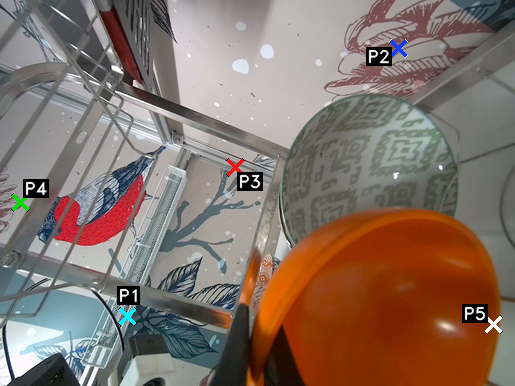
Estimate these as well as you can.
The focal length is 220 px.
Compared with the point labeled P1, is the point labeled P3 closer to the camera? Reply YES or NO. NO.
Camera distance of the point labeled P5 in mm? 102 mm.
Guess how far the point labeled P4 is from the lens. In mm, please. 588 mm.
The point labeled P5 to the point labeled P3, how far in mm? 648 mm.
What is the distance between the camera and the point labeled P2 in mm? 275 mm.
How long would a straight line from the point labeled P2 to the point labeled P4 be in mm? 906 mm.
